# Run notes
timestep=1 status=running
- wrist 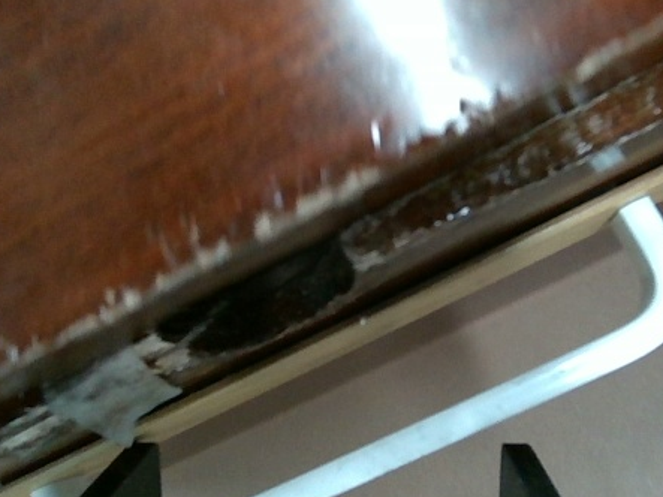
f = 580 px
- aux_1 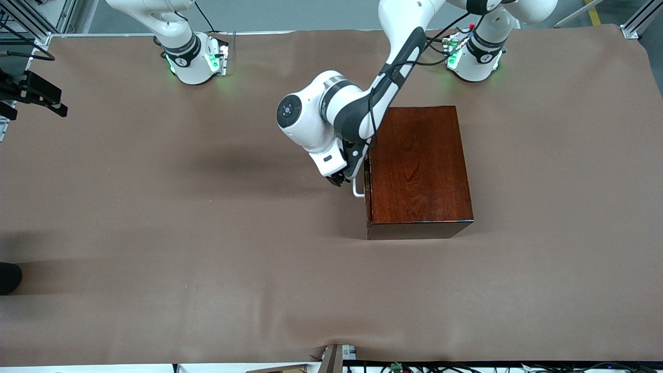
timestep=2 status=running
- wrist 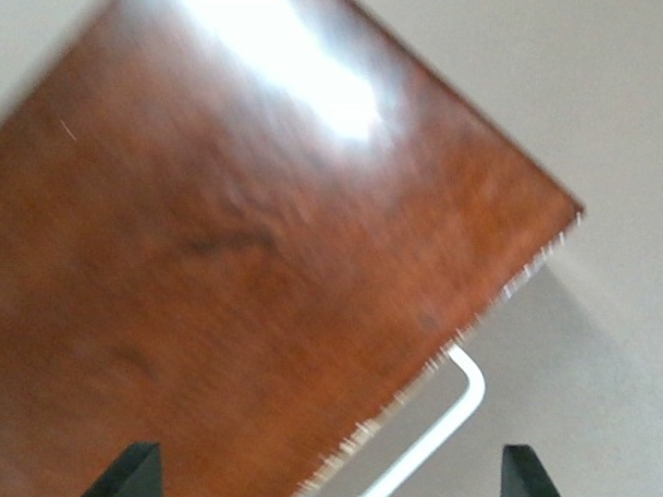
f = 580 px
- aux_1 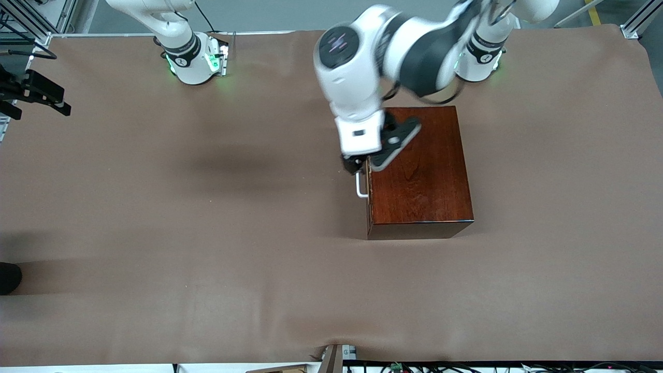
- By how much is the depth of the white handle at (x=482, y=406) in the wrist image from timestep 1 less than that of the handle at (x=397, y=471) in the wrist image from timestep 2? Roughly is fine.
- 35 cm
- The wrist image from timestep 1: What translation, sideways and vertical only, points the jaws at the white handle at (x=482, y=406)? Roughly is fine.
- 4 cm to the right and 3 cm up
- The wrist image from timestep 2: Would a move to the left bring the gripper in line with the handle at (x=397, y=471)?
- No
